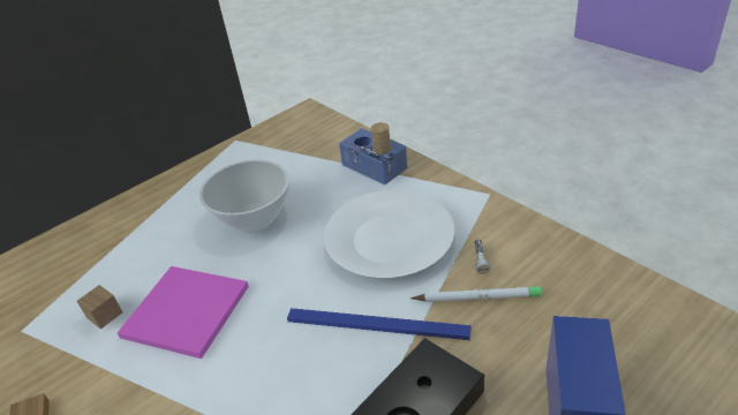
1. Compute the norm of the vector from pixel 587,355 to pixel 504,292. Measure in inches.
5.7
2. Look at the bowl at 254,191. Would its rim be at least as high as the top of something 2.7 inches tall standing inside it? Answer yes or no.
no
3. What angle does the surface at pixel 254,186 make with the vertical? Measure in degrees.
32
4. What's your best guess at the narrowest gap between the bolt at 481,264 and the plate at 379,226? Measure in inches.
0.9
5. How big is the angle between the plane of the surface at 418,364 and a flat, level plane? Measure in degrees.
0
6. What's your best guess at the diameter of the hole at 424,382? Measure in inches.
0.5
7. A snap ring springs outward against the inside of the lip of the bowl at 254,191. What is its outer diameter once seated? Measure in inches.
3.9
